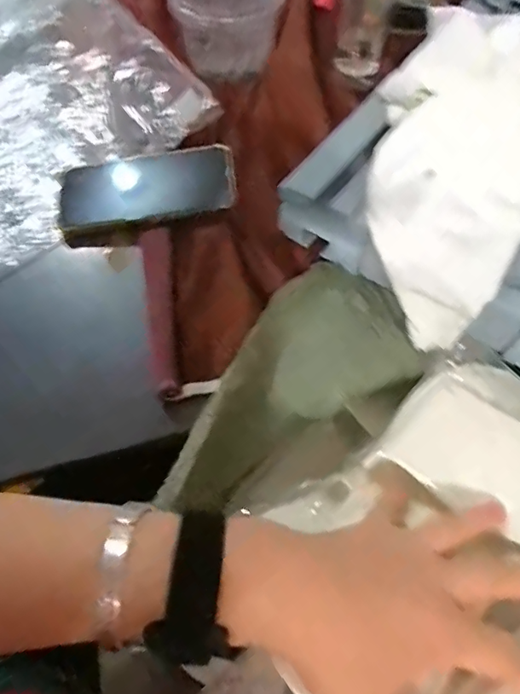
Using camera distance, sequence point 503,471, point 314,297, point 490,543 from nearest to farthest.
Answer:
point 490,543
point 503,471
point 314,297

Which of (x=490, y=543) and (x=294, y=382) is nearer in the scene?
(x=490, y=543)

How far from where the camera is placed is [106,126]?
0.513 m

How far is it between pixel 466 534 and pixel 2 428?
382 mm

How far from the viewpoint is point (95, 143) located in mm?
507

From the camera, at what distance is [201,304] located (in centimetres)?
46.7

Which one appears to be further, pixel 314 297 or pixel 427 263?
pixel 314 297

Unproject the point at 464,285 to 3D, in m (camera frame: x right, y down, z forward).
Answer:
(0.145, -0.044, 0.357)

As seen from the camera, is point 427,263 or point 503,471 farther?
point 427,263

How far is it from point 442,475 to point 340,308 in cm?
15.1

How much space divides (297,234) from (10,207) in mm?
268

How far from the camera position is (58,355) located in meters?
0.452

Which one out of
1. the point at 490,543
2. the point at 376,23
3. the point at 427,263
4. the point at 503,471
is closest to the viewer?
the point at 490,543

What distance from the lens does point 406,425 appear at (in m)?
0.341

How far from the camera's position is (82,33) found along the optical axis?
0.570 meters

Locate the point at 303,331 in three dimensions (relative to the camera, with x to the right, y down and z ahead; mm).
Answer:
(34, -12, 384)

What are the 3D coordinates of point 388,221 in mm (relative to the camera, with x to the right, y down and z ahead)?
(90, -88, 353)

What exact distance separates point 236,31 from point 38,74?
221 mm

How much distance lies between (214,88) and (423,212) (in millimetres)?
351

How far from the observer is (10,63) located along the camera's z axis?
557 mm

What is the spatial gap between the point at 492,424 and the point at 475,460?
0.108ft

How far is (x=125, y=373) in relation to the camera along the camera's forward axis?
472mm

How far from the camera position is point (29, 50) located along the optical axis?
563 mm
